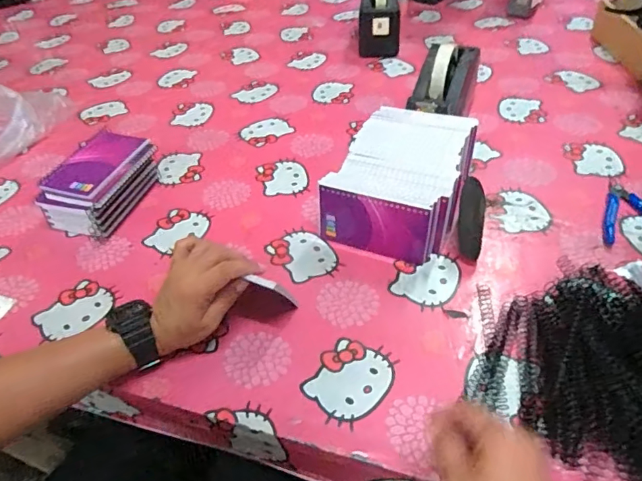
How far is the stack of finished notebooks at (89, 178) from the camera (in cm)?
65.8
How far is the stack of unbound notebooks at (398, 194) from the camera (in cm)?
61.0
